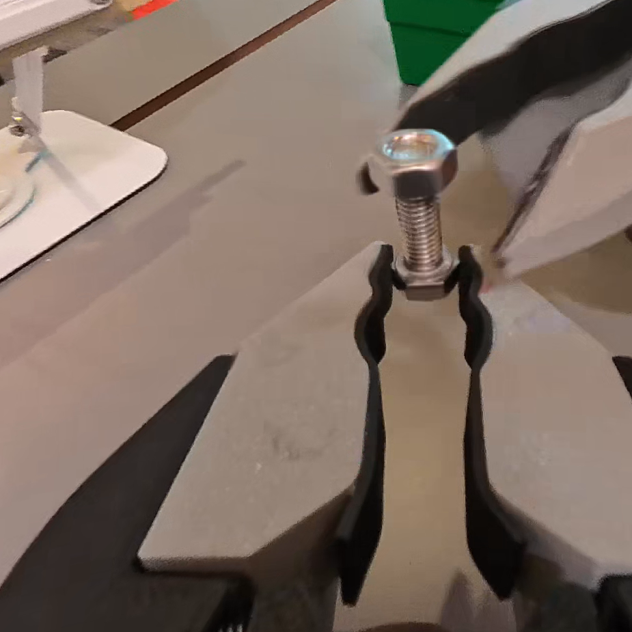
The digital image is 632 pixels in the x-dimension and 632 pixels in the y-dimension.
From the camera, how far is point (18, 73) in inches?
15.60

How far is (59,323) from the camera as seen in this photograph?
1.110 ft

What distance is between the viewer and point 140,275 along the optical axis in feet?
1.15

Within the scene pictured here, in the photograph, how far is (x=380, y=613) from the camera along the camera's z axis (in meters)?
0.20

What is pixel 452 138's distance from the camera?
127mm

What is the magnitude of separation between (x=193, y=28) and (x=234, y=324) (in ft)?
1.38

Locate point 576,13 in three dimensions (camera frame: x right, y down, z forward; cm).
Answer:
(6.4, -7.5, 12.4)

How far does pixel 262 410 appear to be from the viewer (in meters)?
0.09

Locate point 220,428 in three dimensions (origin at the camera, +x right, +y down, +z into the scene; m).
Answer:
(-0.013, 0.016, 0.086)

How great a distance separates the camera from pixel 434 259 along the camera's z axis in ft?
0.42

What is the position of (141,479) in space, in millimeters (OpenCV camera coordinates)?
(-22, 22, 80)

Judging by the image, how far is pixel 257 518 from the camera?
72 mm

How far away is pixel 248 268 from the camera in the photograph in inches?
13.19
